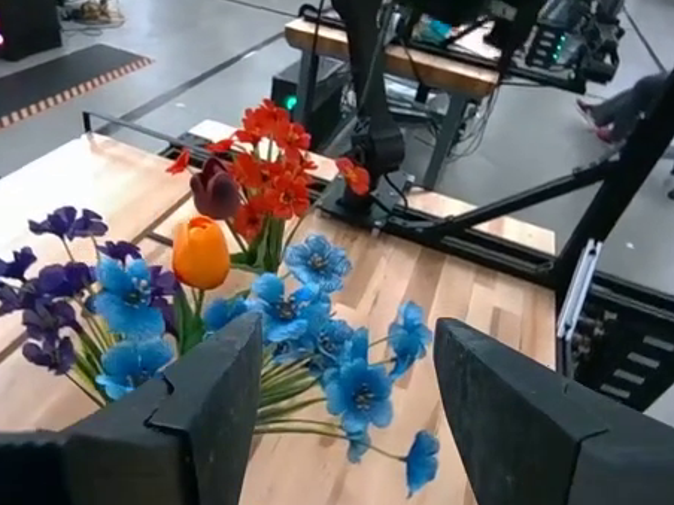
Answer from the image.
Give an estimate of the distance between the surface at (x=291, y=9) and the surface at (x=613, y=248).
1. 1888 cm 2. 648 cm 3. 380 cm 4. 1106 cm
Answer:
3.
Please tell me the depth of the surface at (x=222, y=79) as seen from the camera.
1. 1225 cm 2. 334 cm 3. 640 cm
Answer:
2.
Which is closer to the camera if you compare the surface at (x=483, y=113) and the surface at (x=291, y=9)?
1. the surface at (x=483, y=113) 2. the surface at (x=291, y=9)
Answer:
1.
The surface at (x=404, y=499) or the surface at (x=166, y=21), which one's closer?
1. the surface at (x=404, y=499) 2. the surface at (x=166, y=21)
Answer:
1.
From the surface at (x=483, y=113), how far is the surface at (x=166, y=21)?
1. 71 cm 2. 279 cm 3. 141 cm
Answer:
2.
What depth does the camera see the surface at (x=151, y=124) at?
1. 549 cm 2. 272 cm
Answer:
2.
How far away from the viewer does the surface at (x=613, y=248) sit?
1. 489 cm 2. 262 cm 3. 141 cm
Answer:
2.
